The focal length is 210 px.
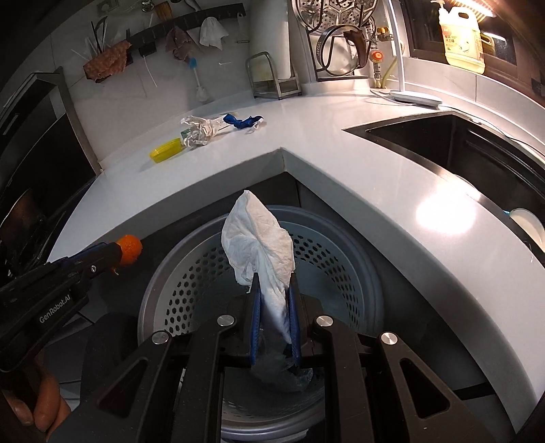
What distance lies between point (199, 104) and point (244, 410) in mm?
851

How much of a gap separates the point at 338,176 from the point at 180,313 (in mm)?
266

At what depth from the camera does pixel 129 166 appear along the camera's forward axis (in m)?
0.435

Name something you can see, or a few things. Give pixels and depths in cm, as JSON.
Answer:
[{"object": "sink", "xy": [443, 143], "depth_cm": 34.7}, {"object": "crumpled white tissue", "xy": [259, 239], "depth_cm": 11.8}]

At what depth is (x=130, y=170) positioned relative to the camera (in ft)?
1.279

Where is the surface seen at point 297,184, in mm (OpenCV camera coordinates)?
(37, -73, 313)

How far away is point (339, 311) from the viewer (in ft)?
0.886

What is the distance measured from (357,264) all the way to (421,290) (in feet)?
0.249

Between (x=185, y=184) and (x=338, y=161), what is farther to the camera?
(x=185, y=184)

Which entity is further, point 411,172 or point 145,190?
point 145,190

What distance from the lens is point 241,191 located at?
0.271 meters

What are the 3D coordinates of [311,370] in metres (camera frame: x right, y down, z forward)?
(0.064, 0.237, 0.298)

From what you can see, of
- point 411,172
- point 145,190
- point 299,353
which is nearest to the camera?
point 299,353

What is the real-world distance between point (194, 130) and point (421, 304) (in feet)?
1.332

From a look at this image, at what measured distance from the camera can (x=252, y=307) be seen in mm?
88

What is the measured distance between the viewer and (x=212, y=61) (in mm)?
543

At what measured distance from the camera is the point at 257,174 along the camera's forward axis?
264 mm

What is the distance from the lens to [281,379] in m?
0.305
